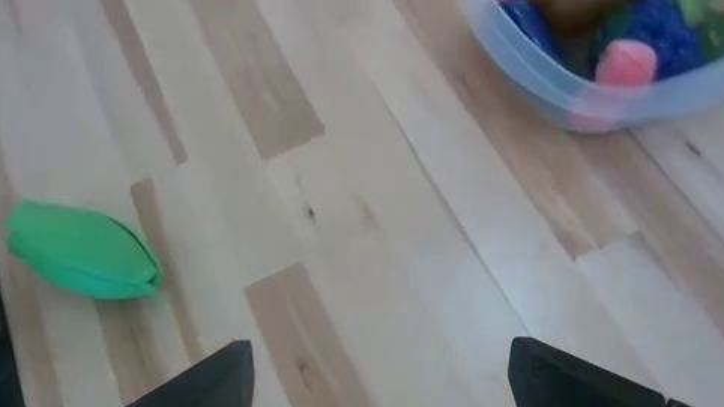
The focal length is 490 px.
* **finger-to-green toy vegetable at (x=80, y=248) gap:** 8.8 in
